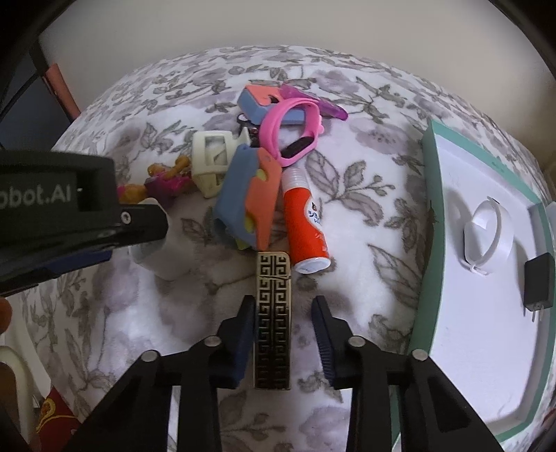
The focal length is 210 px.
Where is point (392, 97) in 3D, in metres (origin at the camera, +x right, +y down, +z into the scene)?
(0.155, -0.207, 0.216)

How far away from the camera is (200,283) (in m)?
0.137

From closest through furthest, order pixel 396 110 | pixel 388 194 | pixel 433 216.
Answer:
pixel 433 216 < pixel 388 194 < pixel 396 110

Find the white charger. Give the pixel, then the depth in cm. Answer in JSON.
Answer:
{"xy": [156, 258], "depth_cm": 10.8}

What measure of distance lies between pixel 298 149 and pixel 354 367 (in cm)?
15.8

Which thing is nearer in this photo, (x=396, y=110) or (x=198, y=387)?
(x=198, y=387)

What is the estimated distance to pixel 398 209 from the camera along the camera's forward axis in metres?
0.152

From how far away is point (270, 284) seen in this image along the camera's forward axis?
120 millimetres

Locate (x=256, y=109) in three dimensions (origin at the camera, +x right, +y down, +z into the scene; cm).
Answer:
(-1.9, -10.5, 14.1)

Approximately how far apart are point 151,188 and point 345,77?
29.7 centimetres

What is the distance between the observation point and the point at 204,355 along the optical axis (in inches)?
2.66

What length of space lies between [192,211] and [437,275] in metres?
0.181

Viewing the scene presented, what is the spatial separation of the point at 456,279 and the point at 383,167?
0.115 m

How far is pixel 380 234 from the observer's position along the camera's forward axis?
14.4 cm

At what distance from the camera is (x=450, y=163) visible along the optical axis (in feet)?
0.548

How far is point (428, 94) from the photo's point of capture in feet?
0.763

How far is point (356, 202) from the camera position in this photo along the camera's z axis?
6.10 inches

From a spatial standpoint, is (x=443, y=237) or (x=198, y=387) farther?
(x=443, y=237)
